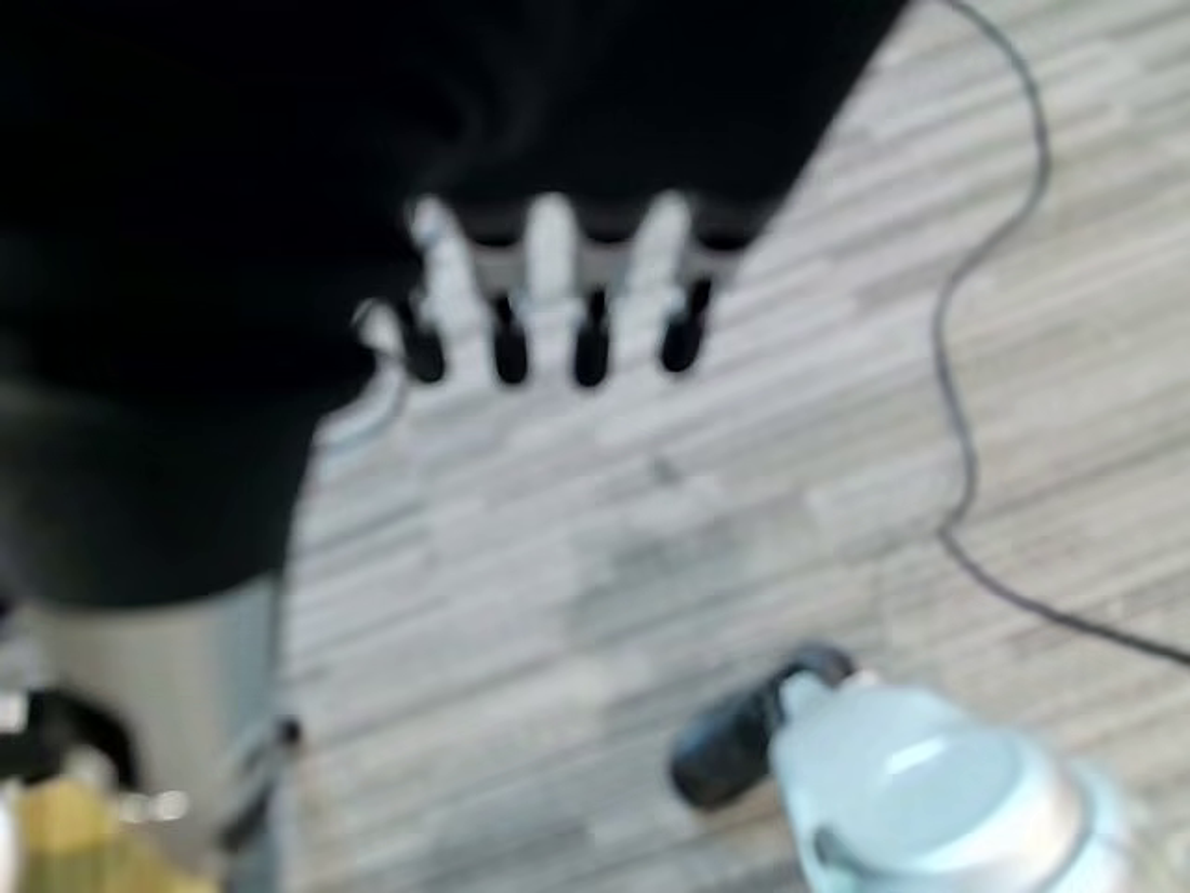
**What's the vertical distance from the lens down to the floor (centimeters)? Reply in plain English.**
The camera is 59.3 cm above the floor.

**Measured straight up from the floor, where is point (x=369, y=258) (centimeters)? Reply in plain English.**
Relative to the floor, the height of point (x=369, y=258) is 54.5 cm.

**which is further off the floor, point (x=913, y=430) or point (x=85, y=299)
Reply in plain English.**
Of point (x=913, y=430) and point (x=85, y=299), point (x=85, y=299) is higher.

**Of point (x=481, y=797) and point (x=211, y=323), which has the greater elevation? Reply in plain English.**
Of point (x=481, y=797) and point (x=211, y=323), point (x=211, y=323) is higher.

